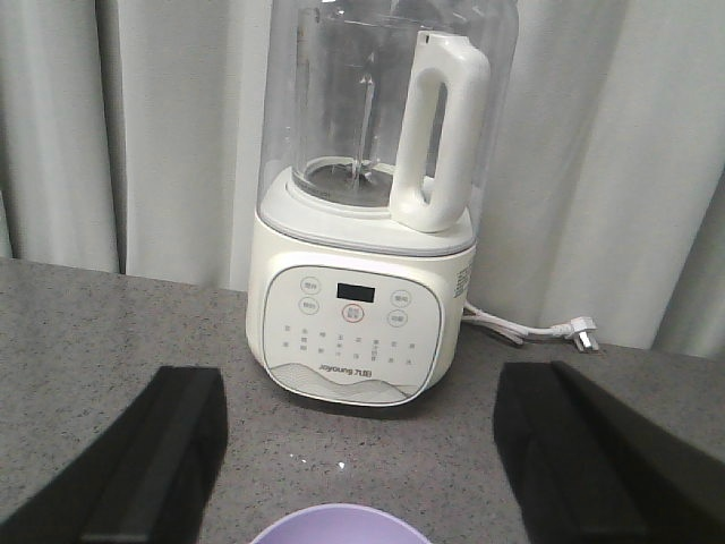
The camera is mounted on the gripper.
Of the spot at pixel (572, 389) and the spot at pixel (606, 189), which is a longer way from the camera?
Answer:
the spot at pixel (606, 189)
how far is it the spot at pixel (73, 513) to the spot at pixel (105, 263)
Answer:
I get 26.1 inches.
Need depth of the spot at pixel (105, 263) from the camera.
Answer:
Looks like 26.5 inches.
How far is the spot at pixel (73, 513) from where the picture was taken?
Answer:
That's 2.7 inches.
Guess how far the spot at pixel (218, 227) is from the lens.
Answer:
25.7 inches from the camera.
Distance between the spot at pixel (218, 227) and the spot at pixel (258, 519) please
Answer:
About 13.6 inches apart.
Give me the range from the camera to the spot at pixel (502, 451).
Answer:
Approximately 4.1 inches.
